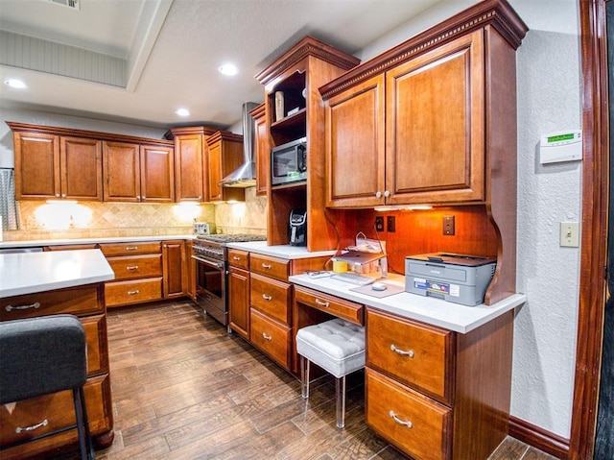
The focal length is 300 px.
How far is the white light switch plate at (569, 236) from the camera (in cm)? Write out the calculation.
Opposite edges: (569, 221), (569, 248)
Actual size ≈ 12.8 cm
Size in pixels = 248 − 221 = 27 px
Distance from the camera = focal length × actual size / size in pixels = 300 × 12.8 / 27 = 142.2 cm
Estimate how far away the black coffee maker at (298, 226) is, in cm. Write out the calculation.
Opposite edges: (298, 208), (297, 246)
Actual size ≈ 33.8 cm
Size in pixels = √((298 − 297)² + (246 − 208)²) = 38 px
Distance from the camera = focal length × actual size / size in pixels = 300 × 33.8 / 38 = 266.8 cm
